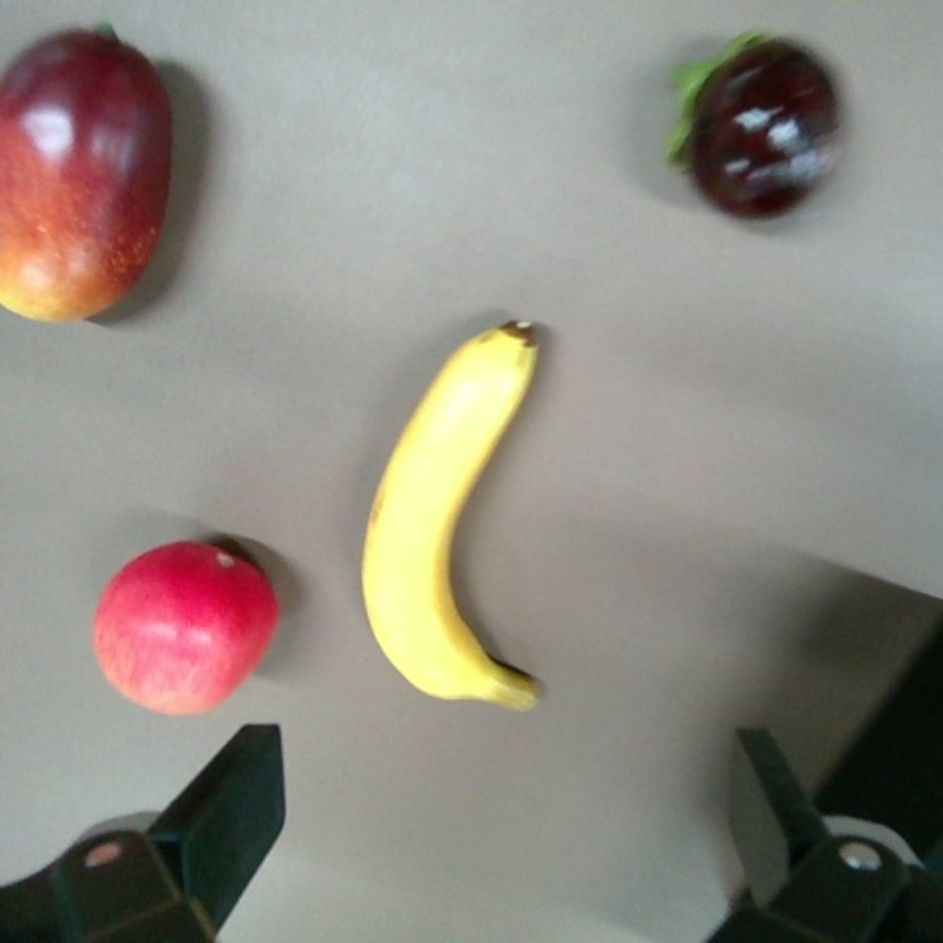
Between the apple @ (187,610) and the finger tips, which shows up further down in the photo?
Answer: the finger tips
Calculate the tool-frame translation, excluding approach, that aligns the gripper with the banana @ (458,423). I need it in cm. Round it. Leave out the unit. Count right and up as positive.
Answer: -3, 7
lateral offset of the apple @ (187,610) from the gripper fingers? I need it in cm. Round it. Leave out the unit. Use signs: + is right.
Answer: -15
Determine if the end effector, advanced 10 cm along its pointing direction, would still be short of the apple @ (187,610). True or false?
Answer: true
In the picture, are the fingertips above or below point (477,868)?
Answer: above
